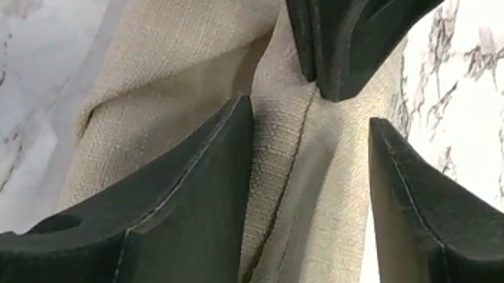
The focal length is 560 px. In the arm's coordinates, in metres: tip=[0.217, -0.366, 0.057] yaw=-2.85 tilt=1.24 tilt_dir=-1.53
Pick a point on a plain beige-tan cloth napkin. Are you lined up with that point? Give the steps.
Plain beige-tan cloth napkin: at (203, 15)
Going straight down, the gripper lands at: (308, 131)
Error right in the image: about -0.024 m
Error up in the image: about 0.034 m
Image right, in the arm's axes = (cos(yaw), sin(yaw)) = (cos(-2.85), sin(-2.85)) = (-0.958, -0.287)
Image up, in the arm's axes = (-sin(yaw), cos(yaw)) = (0.287, -0.958)
Move = error right * image right + error up * image up = -0.024 * (-0.958, -0.287) + 0.034 * (0.287, -0.958) = (0.033, -0.026) m
Target = tip + move = (0.217, -0.366) + (0.033, -0.026) = (0.250, -0.392) m
Distance to move = sqrt(0.033^2 + (-0.026)^2) = 0.042 m
Lined up (within 0.02 m)? 0.042 >= 0.02, so no
